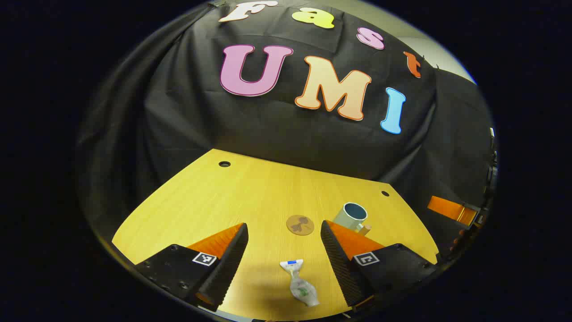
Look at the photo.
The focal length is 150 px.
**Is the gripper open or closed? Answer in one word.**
Open

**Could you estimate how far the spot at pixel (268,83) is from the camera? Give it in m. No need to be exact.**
The depth is 0.50 m.

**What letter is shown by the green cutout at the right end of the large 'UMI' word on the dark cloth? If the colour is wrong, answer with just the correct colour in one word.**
Blue

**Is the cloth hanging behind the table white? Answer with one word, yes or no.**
No

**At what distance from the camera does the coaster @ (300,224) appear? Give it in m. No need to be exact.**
I'd estimate 0.36 m.

